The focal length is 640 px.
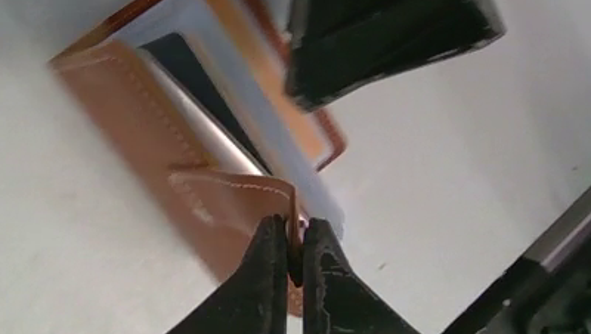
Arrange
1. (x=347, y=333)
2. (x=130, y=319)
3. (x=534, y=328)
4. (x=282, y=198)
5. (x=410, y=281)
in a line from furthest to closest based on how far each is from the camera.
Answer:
(x=534, y=328)
(x=410, y=281)
(x=130, y=319)
(x=282, y=198)
(x=347, y=333)

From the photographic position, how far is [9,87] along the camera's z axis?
0.231 metres

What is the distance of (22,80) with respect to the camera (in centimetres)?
23.3

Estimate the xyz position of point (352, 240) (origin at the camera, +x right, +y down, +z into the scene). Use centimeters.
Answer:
(2.7, 3.5, 30.2)

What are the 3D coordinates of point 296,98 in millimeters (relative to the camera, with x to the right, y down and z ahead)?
(0, -25, 228)

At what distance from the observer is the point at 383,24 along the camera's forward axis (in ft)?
0.651

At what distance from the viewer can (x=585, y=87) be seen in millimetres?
350

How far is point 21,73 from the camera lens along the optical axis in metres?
0.232

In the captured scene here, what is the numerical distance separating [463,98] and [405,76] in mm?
37

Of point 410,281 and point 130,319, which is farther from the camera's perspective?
point 410,281

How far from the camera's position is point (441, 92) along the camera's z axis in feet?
1.018

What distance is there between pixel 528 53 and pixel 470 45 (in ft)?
0.533

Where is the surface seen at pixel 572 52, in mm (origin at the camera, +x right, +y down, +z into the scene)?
(151, -63, 342)

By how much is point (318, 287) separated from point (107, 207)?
0.564ft

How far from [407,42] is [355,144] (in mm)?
98

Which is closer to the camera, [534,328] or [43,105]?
[43,105]

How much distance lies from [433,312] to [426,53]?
0.580 feet

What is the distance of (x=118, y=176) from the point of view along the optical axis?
252 millimetres

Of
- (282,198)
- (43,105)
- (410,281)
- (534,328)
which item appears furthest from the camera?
(534,328)

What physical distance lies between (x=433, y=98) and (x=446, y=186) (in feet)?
0.151

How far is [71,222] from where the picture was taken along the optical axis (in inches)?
9.75

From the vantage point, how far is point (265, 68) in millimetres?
259

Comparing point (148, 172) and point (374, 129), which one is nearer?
point (148, 172)
